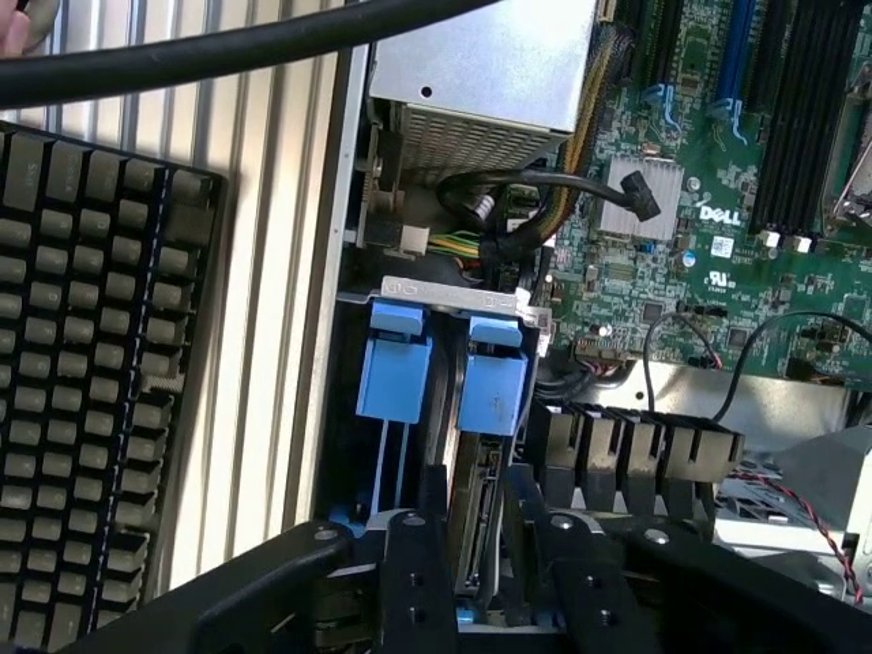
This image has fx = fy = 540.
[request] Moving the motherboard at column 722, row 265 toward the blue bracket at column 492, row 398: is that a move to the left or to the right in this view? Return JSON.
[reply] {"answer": "left"}
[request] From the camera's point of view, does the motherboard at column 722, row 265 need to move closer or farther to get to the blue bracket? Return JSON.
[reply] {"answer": "closer"}
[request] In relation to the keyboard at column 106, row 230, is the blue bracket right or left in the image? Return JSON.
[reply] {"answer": "right"}
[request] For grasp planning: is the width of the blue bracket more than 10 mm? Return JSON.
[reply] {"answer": true}
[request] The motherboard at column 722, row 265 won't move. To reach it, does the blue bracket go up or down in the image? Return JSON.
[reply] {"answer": "up"}
